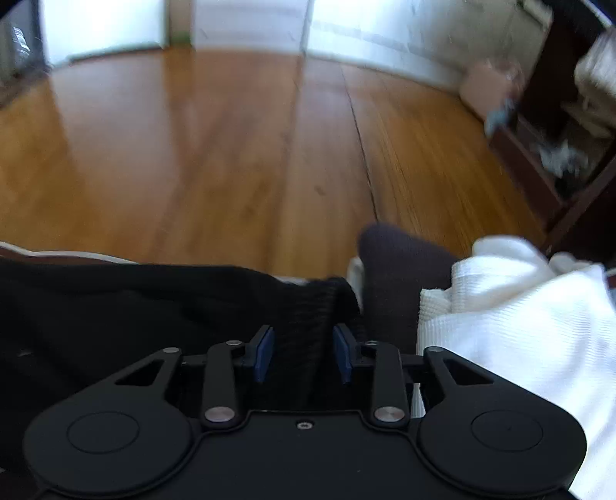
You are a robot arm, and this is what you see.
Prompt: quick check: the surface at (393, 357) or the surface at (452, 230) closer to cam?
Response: surface at (393, 357)

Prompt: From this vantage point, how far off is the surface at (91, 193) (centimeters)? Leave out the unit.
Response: 33.3

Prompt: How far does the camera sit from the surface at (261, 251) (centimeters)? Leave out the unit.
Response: 31.0

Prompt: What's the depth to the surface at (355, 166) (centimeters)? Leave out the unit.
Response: 42.8

